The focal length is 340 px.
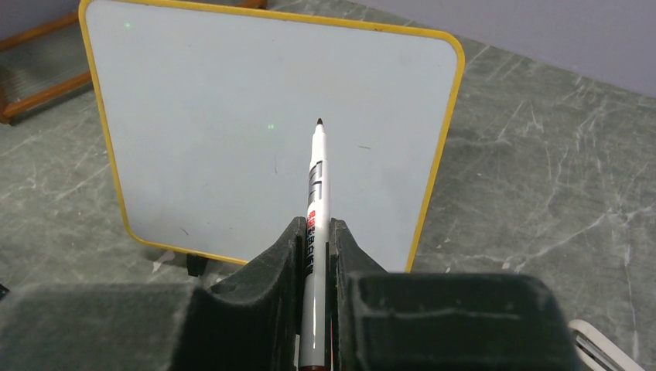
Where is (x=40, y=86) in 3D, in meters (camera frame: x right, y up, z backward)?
(-0.509, 0.168, -0.575)

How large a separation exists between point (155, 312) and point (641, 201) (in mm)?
627

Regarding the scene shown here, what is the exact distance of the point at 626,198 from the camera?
1.545 ft

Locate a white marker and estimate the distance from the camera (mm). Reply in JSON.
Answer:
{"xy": [317, 178], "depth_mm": 158}

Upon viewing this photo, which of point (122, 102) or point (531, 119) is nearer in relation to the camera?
point (122, 102)

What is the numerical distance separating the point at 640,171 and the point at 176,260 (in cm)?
67.2

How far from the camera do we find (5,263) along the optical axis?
442 millimetres

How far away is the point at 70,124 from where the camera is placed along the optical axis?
21.38 inches

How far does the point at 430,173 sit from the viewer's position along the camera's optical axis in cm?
32.9

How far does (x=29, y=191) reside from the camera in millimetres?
489

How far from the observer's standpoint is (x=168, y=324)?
3.4 centimetres

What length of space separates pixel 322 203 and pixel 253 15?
0.215 m

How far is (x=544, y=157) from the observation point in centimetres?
50.2

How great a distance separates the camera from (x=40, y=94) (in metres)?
0.545

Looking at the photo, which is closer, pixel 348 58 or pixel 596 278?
pixel 348 58

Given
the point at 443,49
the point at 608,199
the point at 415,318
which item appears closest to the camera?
the point at 415,318

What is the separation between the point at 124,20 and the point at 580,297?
58.3 cm

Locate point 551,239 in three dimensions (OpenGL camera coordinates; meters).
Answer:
(0.291, -0.074, -0.445)
